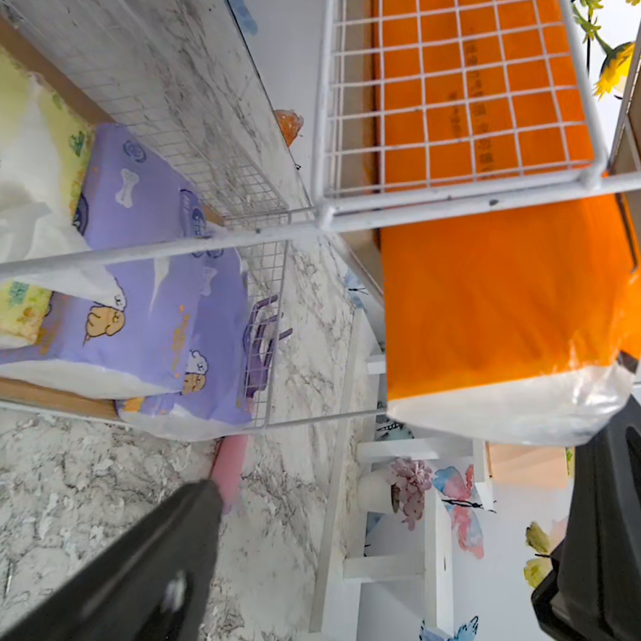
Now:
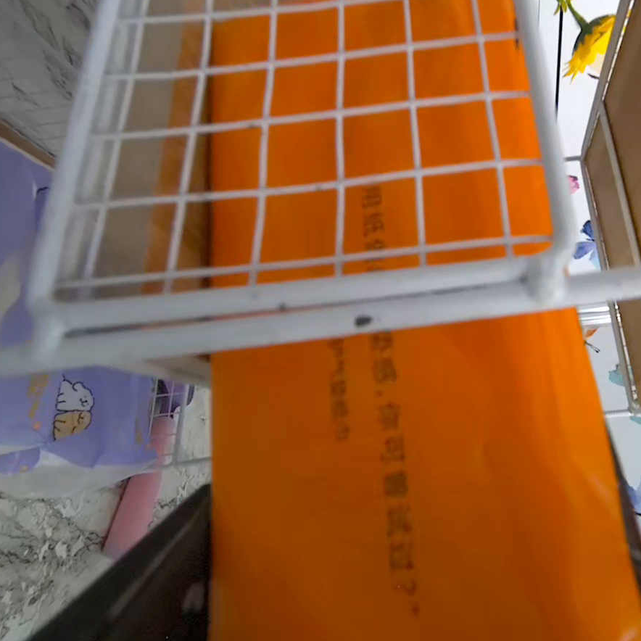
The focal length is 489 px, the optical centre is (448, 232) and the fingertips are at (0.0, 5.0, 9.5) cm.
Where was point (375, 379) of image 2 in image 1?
[491, 250]
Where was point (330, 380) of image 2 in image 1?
[470, 246]
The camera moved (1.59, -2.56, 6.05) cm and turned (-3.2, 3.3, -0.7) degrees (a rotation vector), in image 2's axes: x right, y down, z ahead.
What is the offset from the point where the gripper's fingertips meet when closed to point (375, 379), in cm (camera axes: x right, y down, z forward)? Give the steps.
Same point in image 1: (491, 250)
Lens distortion: small
Without the rotation = (491, 250) rotated by (3.2, -3.3, 0.7) degrees = (463, 223)
Shift in y = 223 - 379 = -156 px
Pixels from centre = 223 - 232 = -9 px
Depth = (focal length × move down - pixels from centre × move ahead) / shift = (489 × (-2.56) - (-9) × 6.05) / (-156) = (-1251.84 - (-54.45)) / (-156) = -1197.39 / (-156) = 7.7 cm
Right of the camera = (x - centre x) × depth / focal length = (375 - 448) × 7.7 / 489 = -1.1 cm
Down from the camera = (y - centre y) × depth / focal length = (379 - 232) × 7.7 / 489 = 2.3 cm
Offset = (right, down, depth) - fingertips = (-1.1, 2.3, 7.7) - (0.0, 5.0, 9.5) = (-1.1, -2.7, -1.8) cm
Between the fingers? no
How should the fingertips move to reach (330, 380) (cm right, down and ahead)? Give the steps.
Same point in image 1: (470, 246)
Lens distortion: small
Without the rotation = (470, 246) rotated by (3.2, -3.3, 0.7) degrees = (442, 219)
Shift in y = 219 - 380 = -161 px
Pixels from centre = 219 - 232 = -13 px
Depth = (focal length × move down - pixels from centre × move ahead) / shift = (489 × (-2.56) - (-13) × 6.05) / (-161) = (-1251.84 - (-78.65)) / (-161) = -1173.19 / (-161) = 7.3 cm
Right of the camera = (x - centre x) × depth / focal length = (330 - 448) × 7.3 / 489 = -1.8 cm
Down from the camera = (y - centre y) × depth / focal length = (380 - 232) × 7.3 / 489 = 2.2 cm
Offset = (right, down, depth) - fingertips = (-1.8, 2.2, 7.3) - (0.0, 5.0, 9.5) = (-1.8, -2.8, -2.2) cm
Between the fingers? no
